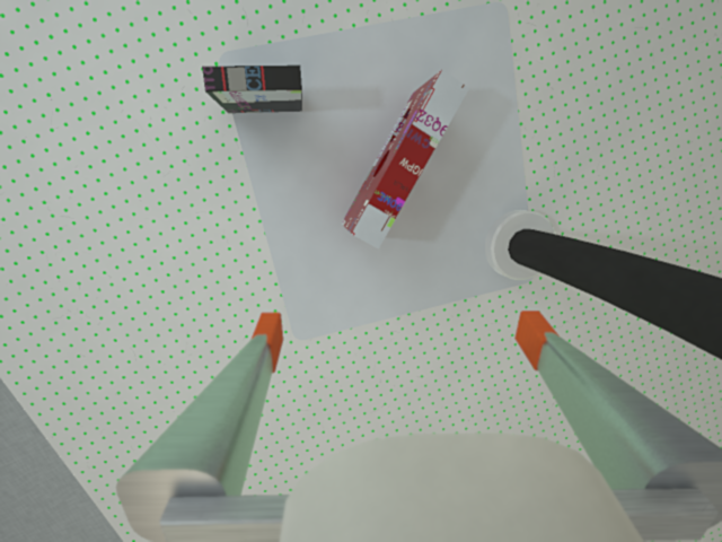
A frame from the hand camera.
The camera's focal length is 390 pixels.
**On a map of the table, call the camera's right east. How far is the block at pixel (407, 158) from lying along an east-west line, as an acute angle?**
about 60°

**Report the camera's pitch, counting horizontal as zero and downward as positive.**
about 75°

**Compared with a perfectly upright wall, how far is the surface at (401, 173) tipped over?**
about 90°

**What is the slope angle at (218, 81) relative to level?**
about 0°

